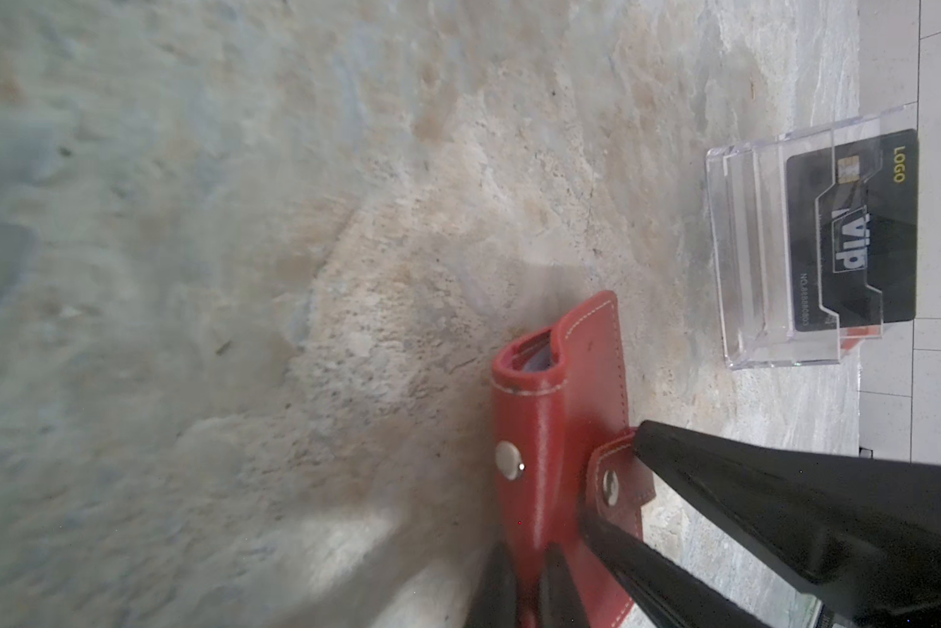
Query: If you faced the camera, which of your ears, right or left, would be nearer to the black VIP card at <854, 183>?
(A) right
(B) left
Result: B
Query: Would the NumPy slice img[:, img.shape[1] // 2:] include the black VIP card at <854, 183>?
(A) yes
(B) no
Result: A
